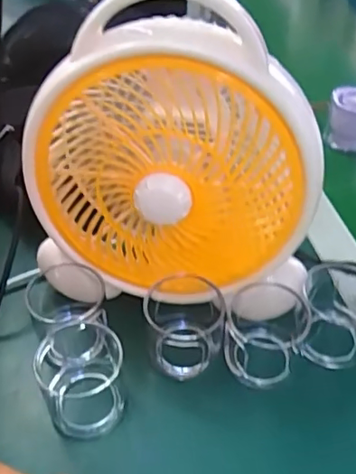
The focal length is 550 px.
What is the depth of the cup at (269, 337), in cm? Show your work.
Endpoints: (264, 282), (264, 389)
Actual size ≈ 8.0 cm
Apparent size = 389 − 282 = 107 px
Depth = focal length × actual size / apparent size = 550 × 8.0 / 107 = 41.1 cm
